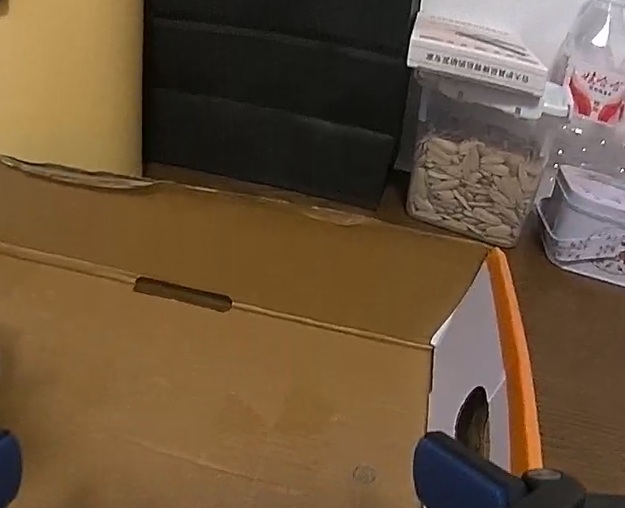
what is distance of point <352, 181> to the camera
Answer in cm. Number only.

48.3

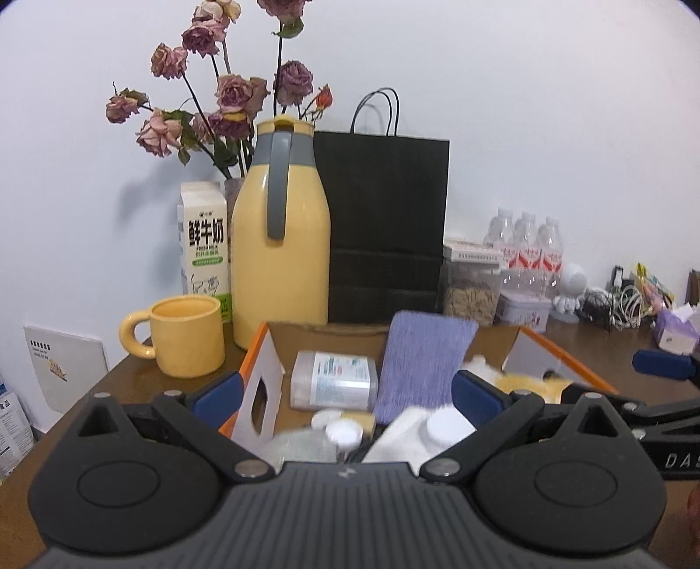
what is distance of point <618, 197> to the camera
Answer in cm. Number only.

61.5

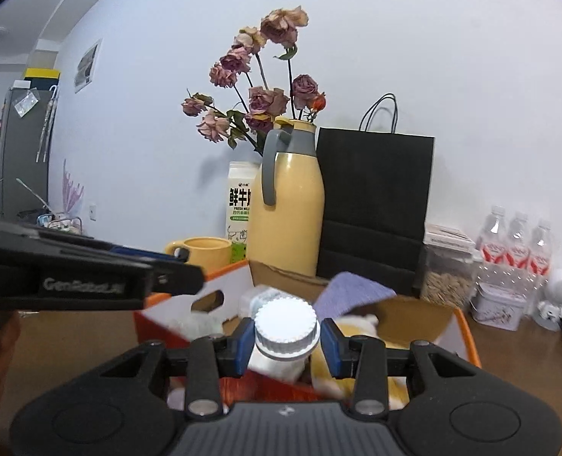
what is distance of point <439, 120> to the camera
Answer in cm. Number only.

54.4

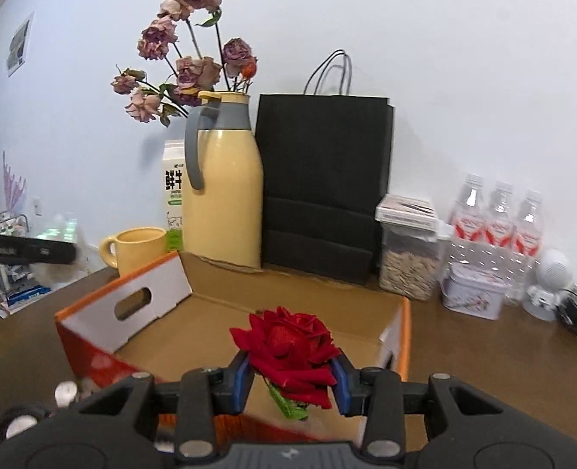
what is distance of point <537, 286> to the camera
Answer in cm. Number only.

48.2

